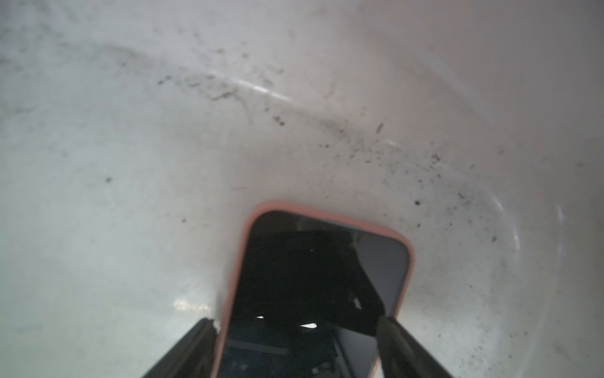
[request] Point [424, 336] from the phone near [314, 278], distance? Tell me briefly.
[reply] Somewhere around 6.5 cm.
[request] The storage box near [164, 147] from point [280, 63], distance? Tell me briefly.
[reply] Somewhere around 5.3 cm.
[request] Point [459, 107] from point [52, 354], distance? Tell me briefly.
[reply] Somewhere around 20.4 cm.
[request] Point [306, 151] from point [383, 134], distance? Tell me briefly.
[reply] Somewhere around 3.1 cm.
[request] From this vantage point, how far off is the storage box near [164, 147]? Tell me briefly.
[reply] 8.2 cm or so.
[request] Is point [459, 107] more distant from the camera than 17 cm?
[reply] no
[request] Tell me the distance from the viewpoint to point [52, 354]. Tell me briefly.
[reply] That's 9.6 cm.
